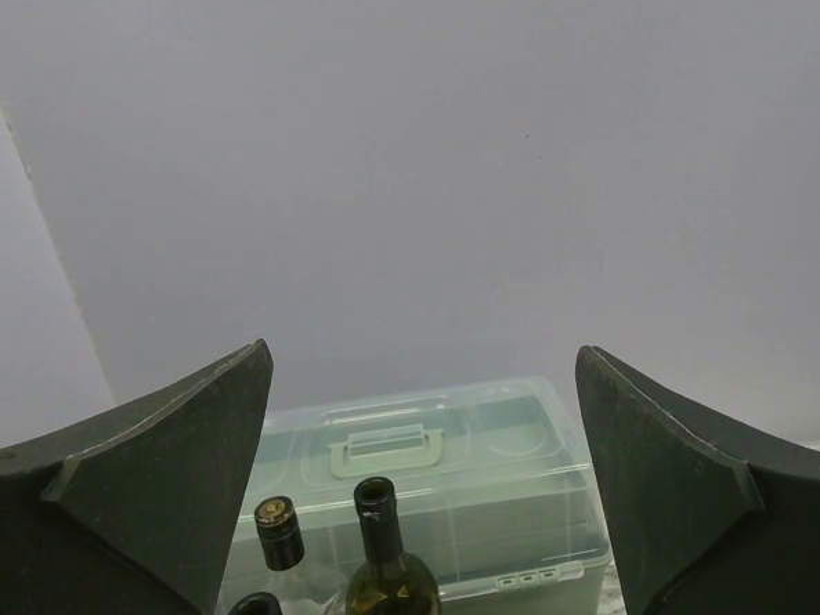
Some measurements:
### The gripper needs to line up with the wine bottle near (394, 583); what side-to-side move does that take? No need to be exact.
32 millimetres to the left

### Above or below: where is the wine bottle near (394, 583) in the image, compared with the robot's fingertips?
below

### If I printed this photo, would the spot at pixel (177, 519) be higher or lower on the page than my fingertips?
lower

